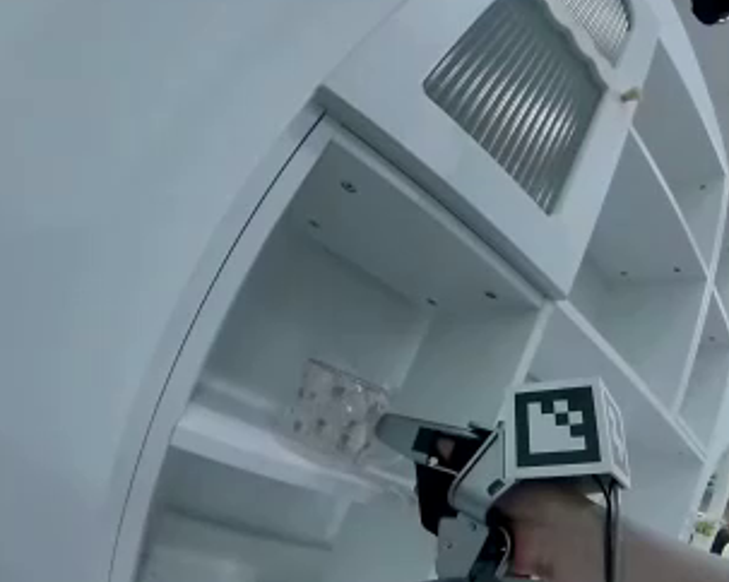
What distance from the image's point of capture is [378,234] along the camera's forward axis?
1.318 feet

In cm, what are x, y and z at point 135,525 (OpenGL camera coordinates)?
(-17.2, -15.0, -21.3)

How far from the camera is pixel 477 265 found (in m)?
0.349

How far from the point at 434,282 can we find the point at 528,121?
209 millimetres

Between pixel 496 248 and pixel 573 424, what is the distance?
19.5 cm

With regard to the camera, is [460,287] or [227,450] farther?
[460,287]

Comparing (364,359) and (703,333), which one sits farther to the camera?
(703,333)

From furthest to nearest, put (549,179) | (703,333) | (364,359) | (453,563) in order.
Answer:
(703,333) → (364,359) → (549,179) → (453,563)

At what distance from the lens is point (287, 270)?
1.640 ft

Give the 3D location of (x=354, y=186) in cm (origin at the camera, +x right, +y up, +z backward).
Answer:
(-1.0, 9.3, -33.5)

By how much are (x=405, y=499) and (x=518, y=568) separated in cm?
13.0

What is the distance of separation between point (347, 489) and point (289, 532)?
0.923ft

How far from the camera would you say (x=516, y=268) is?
343 millimetres

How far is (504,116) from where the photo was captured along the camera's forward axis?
0.338 m

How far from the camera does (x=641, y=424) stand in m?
0.552

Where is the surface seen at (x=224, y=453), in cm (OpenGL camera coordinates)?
(-10.3, -10.8, -23.9)

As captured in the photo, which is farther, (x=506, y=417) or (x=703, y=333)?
(x=703, y=333)

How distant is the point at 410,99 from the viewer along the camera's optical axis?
0.296m

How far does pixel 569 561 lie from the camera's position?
0.492 ft

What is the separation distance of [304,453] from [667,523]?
867 mm

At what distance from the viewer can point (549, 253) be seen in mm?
340

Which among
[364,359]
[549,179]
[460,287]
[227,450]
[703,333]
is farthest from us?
[703,333]

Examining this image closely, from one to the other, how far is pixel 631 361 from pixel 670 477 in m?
0.354
